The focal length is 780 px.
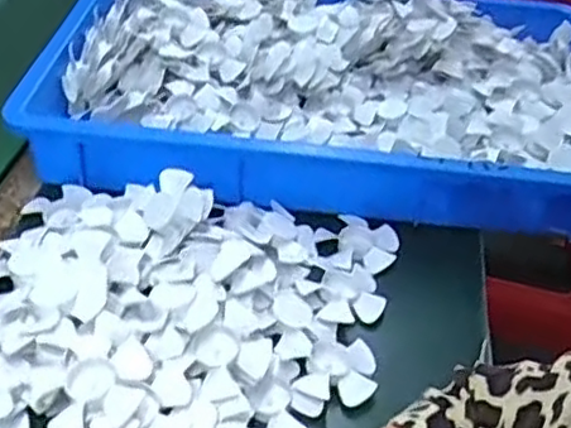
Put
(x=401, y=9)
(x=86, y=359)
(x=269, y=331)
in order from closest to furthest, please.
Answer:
1. (x=86, y=359)
2. (x=269, y=331)
3. (x=401, y=9)

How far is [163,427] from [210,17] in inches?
19.37

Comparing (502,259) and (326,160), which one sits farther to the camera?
(502,259)

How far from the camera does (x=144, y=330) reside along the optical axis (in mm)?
525

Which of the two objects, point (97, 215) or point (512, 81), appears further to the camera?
point (512, 81)

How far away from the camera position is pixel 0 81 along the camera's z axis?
749 millimetres

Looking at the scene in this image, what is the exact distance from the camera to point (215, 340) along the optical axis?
0.532m

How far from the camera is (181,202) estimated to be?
60.7cm

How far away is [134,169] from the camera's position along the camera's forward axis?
2.202 ft

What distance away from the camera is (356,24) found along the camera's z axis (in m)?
0.855

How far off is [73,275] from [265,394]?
0.162 metres

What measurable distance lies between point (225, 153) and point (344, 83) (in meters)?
0.223

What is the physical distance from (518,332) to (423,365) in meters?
0.838

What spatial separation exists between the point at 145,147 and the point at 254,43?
202mm

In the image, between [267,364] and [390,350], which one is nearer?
[267,364]

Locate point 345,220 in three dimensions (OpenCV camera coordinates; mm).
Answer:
(53, 6, 693)

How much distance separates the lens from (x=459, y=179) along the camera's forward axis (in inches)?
25.44

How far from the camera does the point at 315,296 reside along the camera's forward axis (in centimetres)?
60.6

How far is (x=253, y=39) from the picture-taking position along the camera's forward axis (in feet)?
2.592

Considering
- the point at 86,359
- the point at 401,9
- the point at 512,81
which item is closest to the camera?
the point at 86,359

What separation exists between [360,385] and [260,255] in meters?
0.128

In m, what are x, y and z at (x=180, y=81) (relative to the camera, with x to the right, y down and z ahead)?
(-0.103, -0.130, 0.757)

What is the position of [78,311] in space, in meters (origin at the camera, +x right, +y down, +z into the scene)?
(-0.140, 0.066, 0.529)
